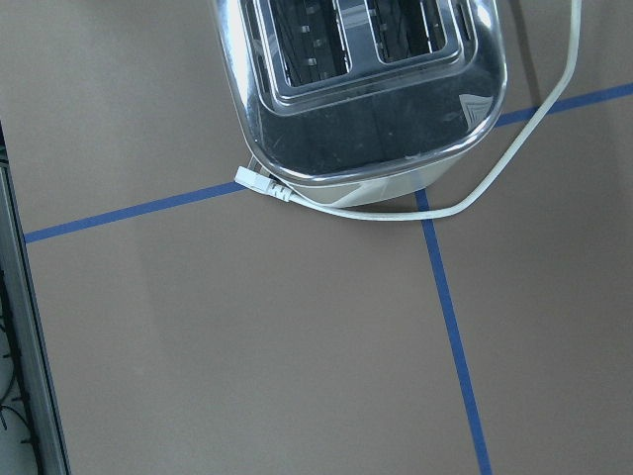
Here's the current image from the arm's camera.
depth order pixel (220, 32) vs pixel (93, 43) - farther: Pixel (93, 43)
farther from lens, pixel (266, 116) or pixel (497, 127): Pixel (497, 127)
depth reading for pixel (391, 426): 42.4 cm
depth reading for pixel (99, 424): 45.3 cm
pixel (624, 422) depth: 40.3 cm
